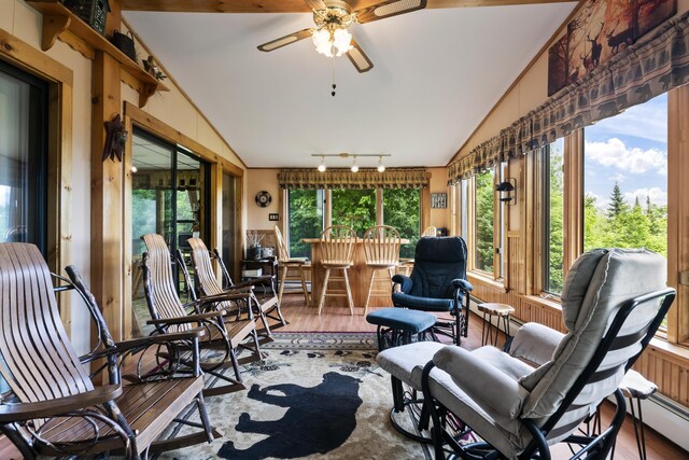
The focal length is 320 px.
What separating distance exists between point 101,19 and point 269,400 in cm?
286

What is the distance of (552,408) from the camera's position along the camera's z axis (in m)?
1.07

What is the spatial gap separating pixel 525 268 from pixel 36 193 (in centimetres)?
397

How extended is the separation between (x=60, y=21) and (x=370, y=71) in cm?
252

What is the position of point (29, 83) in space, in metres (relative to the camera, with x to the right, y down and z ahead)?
(-1.91, -0.89, 1.95)

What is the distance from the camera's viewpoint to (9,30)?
5.75 feet

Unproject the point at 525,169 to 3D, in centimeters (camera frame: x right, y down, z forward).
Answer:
(186, -62, 329)

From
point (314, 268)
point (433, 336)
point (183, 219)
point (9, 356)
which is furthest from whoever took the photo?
point (314, 268)

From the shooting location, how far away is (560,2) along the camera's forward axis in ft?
8.13

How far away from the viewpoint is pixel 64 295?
2078 millimetres

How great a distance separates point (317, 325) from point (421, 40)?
3.14 meters

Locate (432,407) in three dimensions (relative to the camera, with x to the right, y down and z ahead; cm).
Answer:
(38, 77, 140)

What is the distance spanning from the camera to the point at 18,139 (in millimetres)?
1901

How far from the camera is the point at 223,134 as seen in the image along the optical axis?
4.77m

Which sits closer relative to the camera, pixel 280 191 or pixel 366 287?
pixel 366 287

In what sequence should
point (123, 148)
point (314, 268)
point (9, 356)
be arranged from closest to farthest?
point (9, 356) < point (123, 148) < point (314, 268)

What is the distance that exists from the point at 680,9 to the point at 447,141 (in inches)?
131

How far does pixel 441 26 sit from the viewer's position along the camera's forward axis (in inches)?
111

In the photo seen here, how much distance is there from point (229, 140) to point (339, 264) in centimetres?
263

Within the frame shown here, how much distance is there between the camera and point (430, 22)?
9.11 feet

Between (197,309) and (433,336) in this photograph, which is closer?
(197,309)

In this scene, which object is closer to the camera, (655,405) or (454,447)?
(454,447)

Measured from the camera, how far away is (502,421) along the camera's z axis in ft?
3.81
